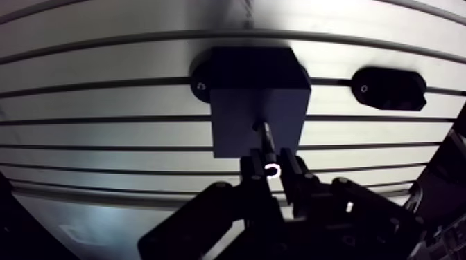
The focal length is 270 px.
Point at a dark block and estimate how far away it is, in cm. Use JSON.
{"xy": [256, 104], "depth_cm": 19.6}
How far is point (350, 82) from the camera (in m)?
0.265
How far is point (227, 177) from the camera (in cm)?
37.1
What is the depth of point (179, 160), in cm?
34.6
